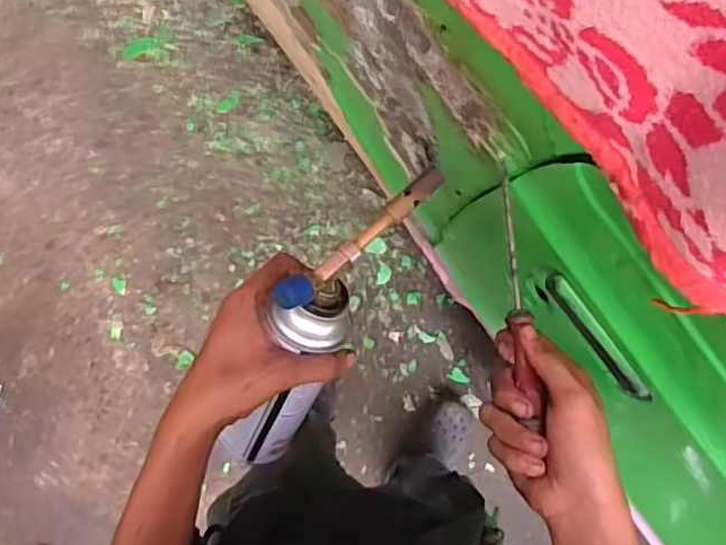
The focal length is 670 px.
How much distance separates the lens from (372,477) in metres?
1.382

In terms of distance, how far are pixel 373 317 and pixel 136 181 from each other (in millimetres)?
581

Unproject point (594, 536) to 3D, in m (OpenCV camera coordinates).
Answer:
(0.145, 0.165, 0.415)

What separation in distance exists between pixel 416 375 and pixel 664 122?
1.099m

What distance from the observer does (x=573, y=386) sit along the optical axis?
16.66 inches

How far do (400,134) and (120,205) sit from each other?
2.965ft

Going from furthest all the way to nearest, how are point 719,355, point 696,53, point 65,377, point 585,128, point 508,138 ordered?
point 65,377
point 508,138
point 719,355
point 585,128
point 696,53

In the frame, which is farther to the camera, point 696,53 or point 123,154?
point 123,154

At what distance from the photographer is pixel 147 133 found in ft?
4.648

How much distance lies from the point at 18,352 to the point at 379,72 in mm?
1124

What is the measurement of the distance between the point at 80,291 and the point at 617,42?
51.27 inches

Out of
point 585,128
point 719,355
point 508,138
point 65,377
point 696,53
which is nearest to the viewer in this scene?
point 696,53

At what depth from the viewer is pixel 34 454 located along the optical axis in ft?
4.509

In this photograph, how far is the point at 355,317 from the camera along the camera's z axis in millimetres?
1416

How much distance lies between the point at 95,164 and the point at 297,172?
0.425m

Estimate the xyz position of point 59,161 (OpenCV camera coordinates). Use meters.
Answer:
(-0.637, -0.232, 1.401)

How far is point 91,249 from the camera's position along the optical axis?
4.598ft

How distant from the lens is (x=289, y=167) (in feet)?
4.613

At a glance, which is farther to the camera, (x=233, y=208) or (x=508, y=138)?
(x=233, y=208)

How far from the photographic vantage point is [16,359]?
1396 mm

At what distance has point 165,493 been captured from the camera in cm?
43.2

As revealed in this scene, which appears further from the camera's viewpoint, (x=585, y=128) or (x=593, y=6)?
(x=585, y=128)

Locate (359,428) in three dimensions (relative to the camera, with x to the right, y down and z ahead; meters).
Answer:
(-0.008, 0.325, 1.393)
